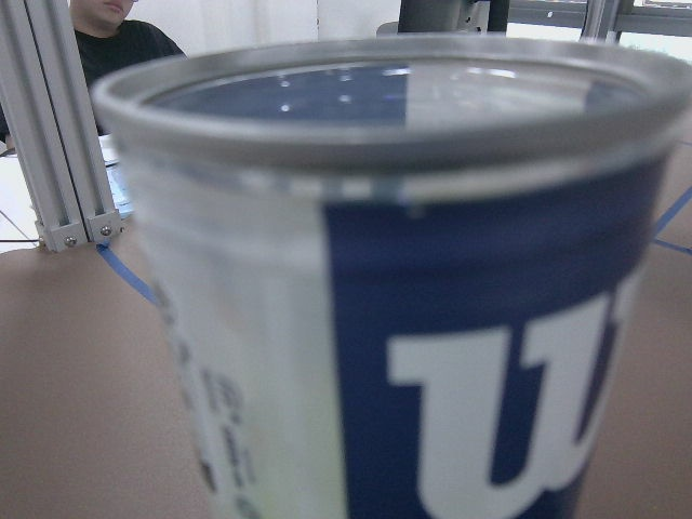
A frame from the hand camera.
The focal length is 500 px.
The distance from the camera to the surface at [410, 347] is 140 millimeters.
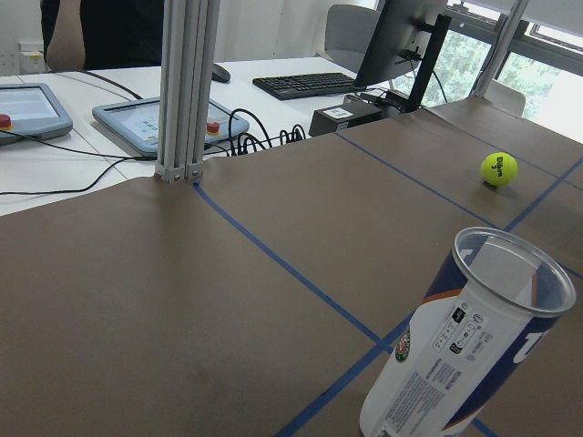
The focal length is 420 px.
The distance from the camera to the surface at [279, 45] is 2390 millimeters.
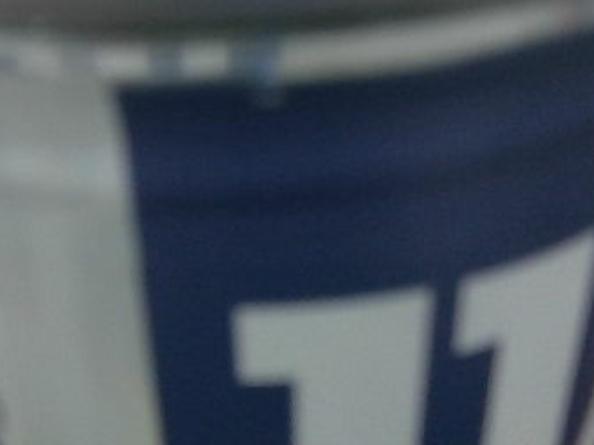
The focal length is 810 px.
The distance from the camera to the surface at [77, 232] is 106 millimeters.
